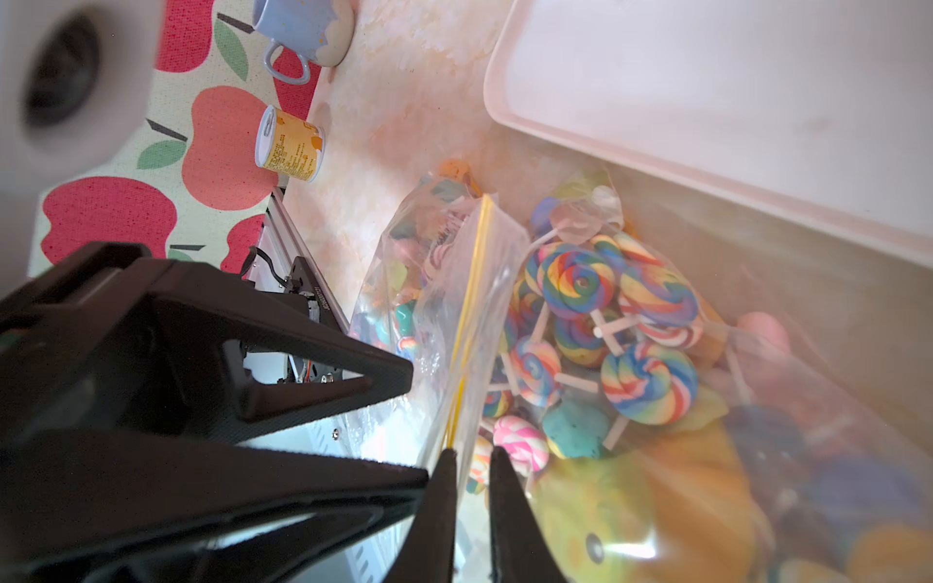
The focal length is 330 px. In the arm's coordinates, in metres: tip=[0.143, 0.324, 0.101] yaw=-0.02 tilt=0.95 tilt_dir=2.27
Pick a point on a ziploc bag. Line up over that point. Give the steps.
Ziploc bag: at (704, 464)
Going straight down, the gripper lands at: (469, 468)
Gap right in the picture ≈ 0.050 m
Gap up in the picture ≈ 0.000 m
Picture right, in the arm's axes = (cos(yaw), sin(yaw)) = (cos(-0.02), sin(-0.02)) = (1.000, -0.020)
Picture up, in the arm's axes = (-sin(yaw), cos(yaw)) = (0.020, 1.000)
Move = gap right × picture right + gap up × picture up = 0.050 × (1.000, -0.020) + 0.000 × (0.020, 1.000) = (0.050, -0.001) m
Goal = tip + move = (0.143, 0.324) + (0.050, -0.001) = (0.193, 0.323) m
Distance to move = √(0.050² + (-0.001)²) = 0.050 m
Lined up before the move (within 0.02 m)? 0.050 ≥ 0.02, so no
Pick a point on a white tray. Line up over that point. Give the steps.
White tray: at (766, 102)
Going straight down, the gripper lands at: (469, 468)
Gap right in the picture ≈ 0.079 m
Gap up in the picture ≈ 0.122 m
Picture right, in the arm's axes = (cos(yaw), sin(yaw)) = (cos(-0.02), sin(-0.02)) = (1.000, -0.020)
Picture up, in the arm's axes = (-sin(yaw), cos(yaw)) = (0.020, 1.000)
Move = gap right × picture right + gap up × picture up = 0.079 × (1.000, -0.020) + 0.122 × (0.020, 1.000) = (0.081, 0.120) m
Goal = tip + move = (0.143, 0.324) + (0.081, 0.120) = (0.224, 0.444) m
Distance to move = √(0.081² + 0.120²) = 0.145 m
Lined up before the move (within 0.02 m)? 0.145 ≥ 0.02, so no
